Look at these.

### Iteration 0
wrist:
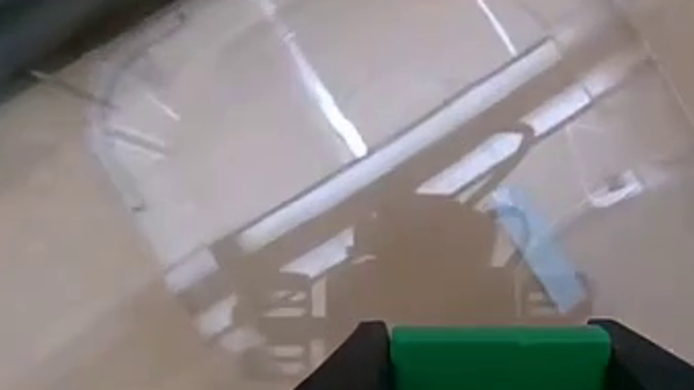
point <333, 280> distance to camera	18.3 cm
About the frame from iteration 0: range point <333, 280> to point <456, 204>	4.0 cm

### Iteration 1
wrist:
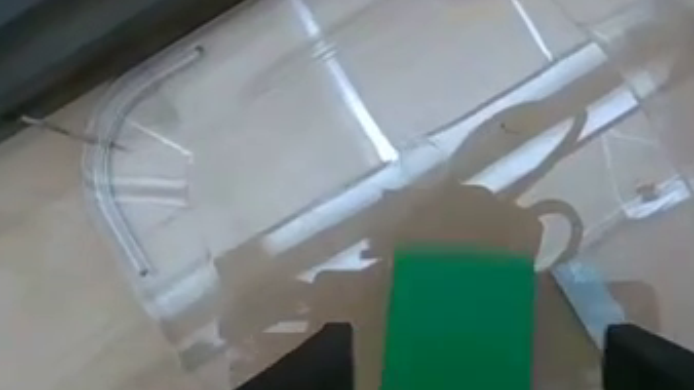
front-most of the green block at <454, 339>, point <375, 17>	the green block at <454, 339>
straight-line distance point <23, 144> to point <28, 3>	3.4 cm
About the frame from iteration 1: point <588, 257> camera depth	14.9 cm
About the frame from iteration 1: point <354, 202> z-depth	15.7 cm
